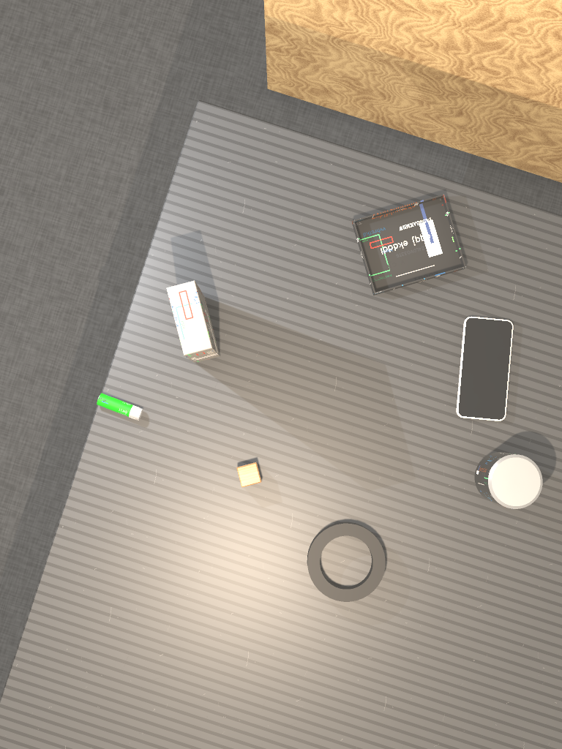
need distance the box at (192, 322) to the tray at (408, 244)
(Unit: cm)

37 cm

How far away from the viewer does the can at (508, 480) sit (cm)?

144 cm

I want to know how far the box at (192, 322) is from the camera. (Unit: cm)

139 cm

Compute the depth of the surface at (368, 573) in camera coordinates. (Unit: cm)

154 cm

